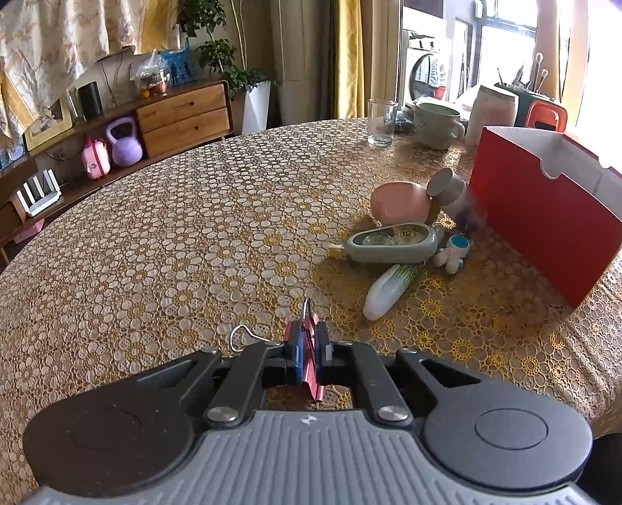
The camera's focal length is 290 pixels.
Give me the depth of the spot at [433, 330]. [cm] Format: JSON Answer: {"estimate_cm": 20.5}
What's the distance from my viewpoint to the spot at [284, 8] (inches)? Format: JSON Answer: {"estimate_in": 47.2}
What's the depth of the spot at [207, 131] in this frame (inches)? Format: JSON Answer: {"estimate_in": 55.6}
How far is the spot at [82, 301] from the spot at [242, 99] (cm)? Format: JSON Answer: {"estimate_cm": 151.5}
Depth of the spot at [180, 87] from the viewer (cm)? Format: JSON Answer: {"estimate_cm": 129.2}
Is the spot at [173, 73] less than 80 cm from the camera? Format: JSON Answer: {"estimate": false}
